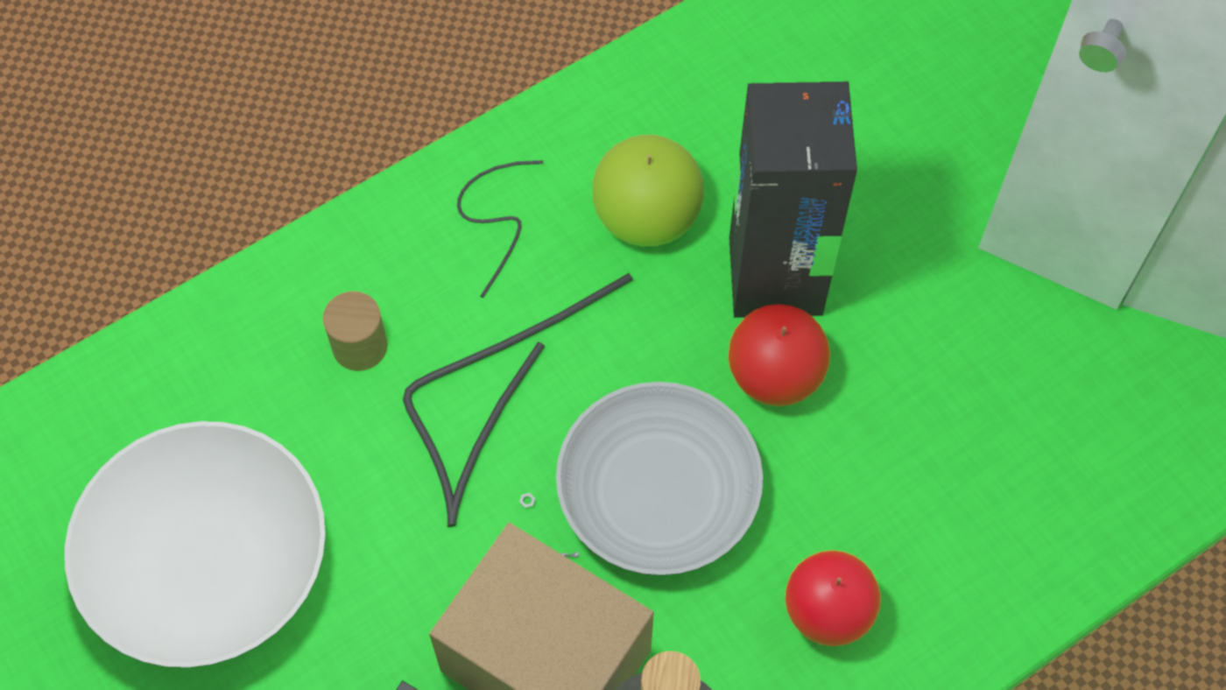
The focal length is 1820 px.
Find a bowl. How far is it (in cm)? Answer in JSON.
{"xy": [659, 478], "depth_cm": 129.5}
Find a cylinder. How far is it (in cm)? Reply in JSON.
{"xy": [355, 331], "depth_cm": 129.4}
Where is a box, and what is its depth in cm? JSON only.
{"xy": [539, 623], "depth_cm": 116.1}
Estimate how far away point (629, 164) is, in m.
1.325
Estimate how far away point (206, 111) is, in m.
2.444
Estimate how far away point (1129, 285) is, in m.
1.320
